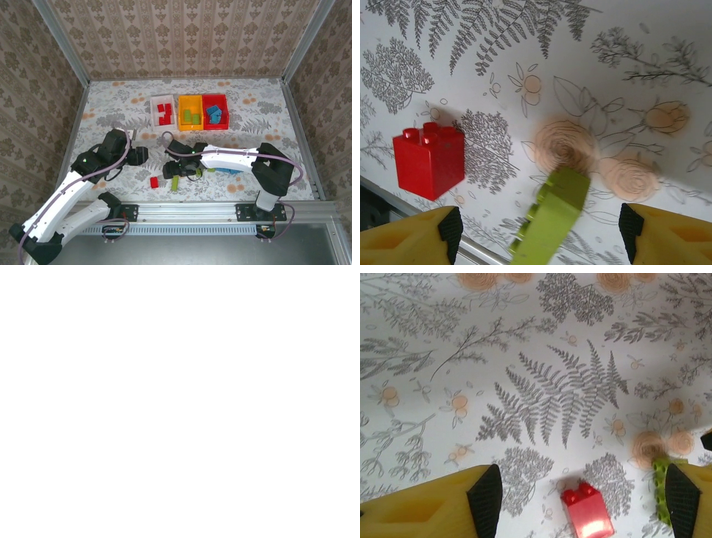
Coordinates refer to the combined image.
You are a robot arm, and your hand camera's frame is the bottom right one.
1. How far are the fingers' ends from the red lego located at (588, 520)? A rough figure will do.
7 inches
